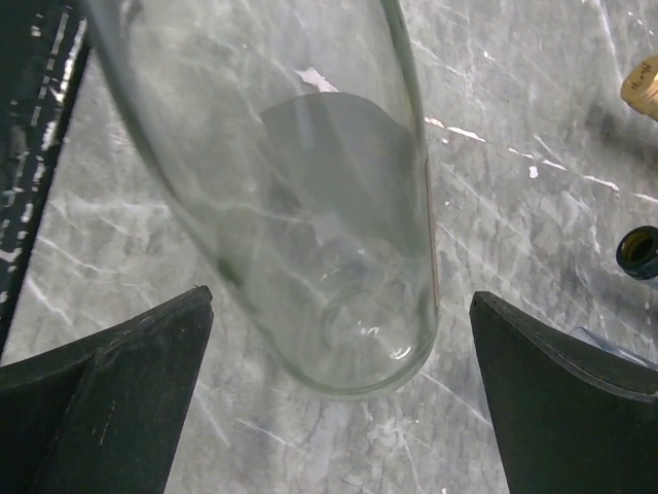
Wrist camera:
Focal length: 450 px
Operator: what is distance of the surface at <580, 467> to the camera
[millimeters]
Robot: 73 mm
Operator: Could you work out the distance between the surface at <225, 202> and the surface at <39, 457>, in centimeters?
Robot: 17.4 cm
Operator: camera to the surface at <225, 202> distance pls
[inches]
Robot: 9.4 in
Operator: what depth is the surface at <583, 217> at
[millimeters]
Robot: 274 mm
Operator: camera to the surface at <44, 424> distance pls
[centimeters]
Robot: 7.5 cm
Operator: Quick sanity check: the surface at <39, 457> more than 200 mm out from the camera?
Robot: no
